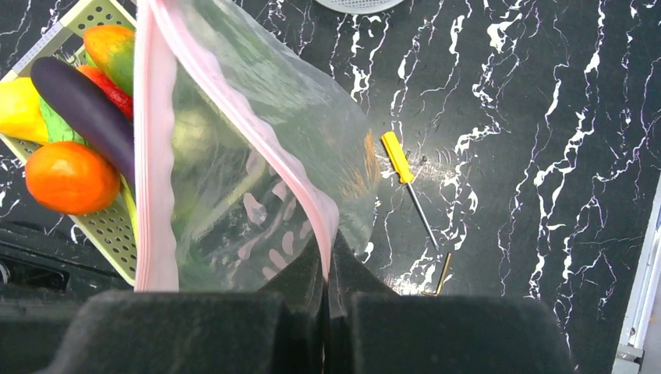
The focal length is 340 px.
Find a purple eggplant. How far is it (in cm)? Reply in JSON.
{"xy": [83, 109], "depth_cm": 33.1}
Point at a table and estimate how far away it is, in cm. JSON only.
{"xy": [530, 117], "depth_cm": 43.1}
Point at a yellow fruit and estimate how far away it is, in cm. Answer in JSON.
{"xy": [19, 109], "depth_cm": 36.4}
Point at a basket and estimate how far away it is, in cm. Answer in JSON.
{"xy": [117, 234], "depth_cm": 39.0}
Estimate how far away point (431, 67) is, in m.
0.441
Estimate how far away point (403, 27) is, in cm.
44.5
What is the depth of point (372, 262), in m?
0.441
